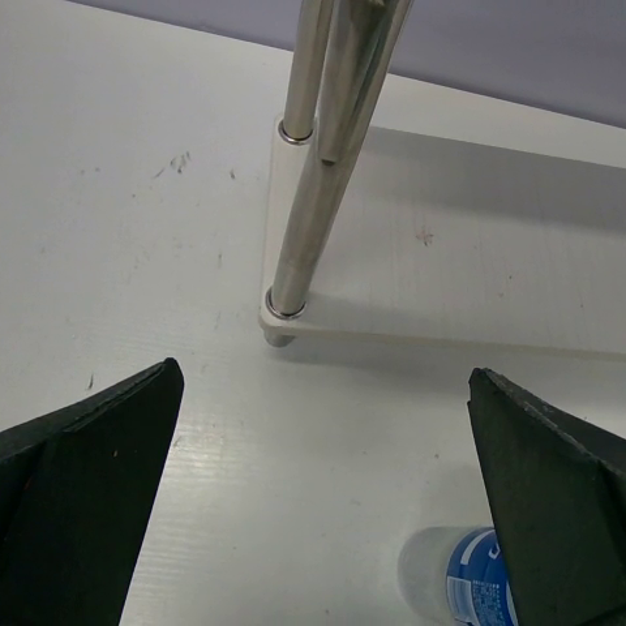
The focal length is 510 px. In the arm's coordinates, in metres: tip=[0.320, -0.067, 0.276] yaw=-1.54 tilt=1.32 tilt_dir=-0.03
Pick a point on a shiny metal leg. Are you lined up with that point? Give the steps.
Shiny metal leg: pixel (367, 26)
Spot straight below the gripper: (256, 481)
Offset right in the image ~ 0.003 m
Offset up in the image ~ 0.104 m
Image right, in the arm's axes = (cos(yaw), sin(yaw)) = (cos(-1.54), sin(-1.54)) = (0.031, -1.000)
Image up, in the arm's axes = (-sin(yaw), cos(yaw)) = (1.000, 0.031)
Move = offset right * image right + offset up * image up = 0.003 * (0.031, -1.000) + 0.104 * (1.000, 0.031) = (0.104, 0.000) m
Target = tip + move = (0.320, -0.067) + (0.104, 0.000) = (0.424, -0.067) m
Length of the move = sqrt(0.104**2 + 0.000**2) = 0.104 m
Lined up (within 0.02 m)? 0.104 >= 0.02, so no
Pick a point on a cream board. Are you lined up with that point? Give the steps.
Cream board: pixel (466, 241)
Spot straight below the gripper: (256, 481)
Offset right in the image ~ 0.152 m
Offset up in the image ~ 0.191 m
Image right, in the arm's axes = (cos(yaw), sin(yaw)) = (cos(-1.54), sin(-1.54)) = (0.031, -1.000)
Image up, in the arm's axes = (-sin(yaw), cos(yaw)) = (1.000, 0.031)
Move = offset right * image right + offset up * image up = 0.152 * (0.031, -1.000) + 0.191 * (1.000, 0.031) = (0.196, -0.146) m
Target = tip + move = (0.320, -0.067) + (0.196, -0.146) = (0.516, -0.213) m
Length of the move = sqrt(0.196**2 + (-0.146)**2) = 0.244 m
Lined up (within 0.02 m)? 0.244 >= 0.02, so no
